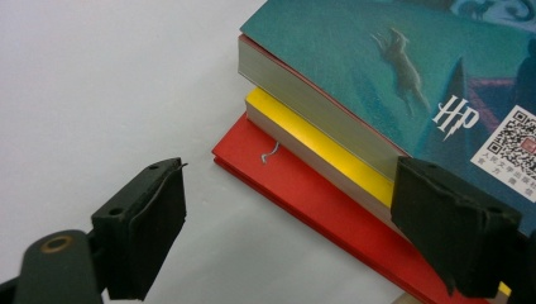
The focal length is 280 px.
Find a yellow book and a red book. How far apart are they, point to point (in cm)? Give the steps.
Yellow book: pixel (316, 148), depth ~ 11.5 cm
Red book: pixel (297, 190), depth ~ 12.5 cm
Offset across the image ~ 2.0 cm
Depth offset = 12.5 - 11.5 = 1.0 cm
Distance = sqrt(offset across the image**2 + depth offset**2) = sqrt(2.0**2 + 1.0**2) = 2.2 cm
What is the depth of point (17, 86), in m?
0.177
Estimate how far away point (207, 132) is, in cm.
15.4
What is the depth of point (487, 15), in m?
0.120
